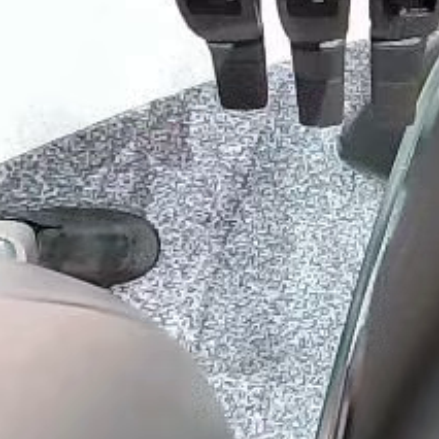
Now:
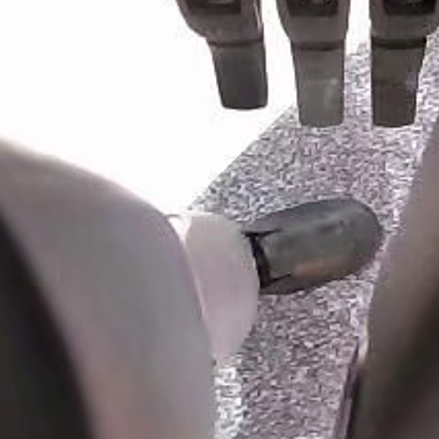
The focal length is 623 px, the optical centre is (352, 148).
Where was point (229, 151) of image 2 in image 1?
[44, 135]
